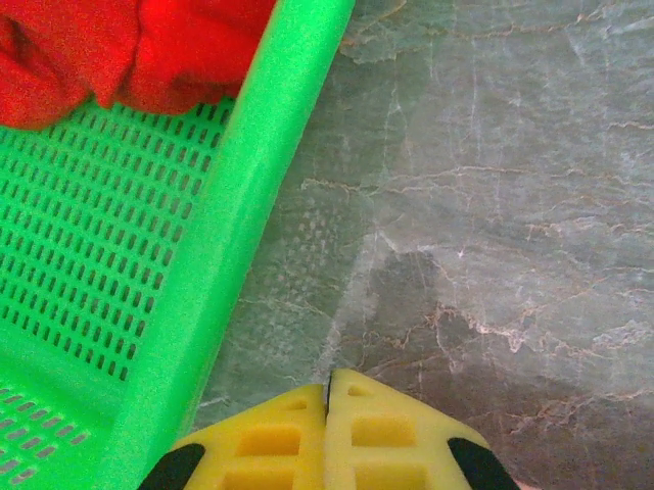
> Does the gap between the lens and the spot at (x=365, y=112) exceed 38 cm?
no
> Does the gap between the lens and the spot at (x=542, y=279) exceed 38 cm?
no
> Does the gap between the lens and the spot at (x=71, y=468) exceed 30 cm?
no
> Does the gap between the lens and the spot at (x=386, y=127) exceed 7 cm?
yes
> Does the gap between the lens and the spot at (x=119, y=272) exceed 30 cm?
no
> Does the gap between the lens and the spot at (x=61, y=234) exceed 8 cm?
yes
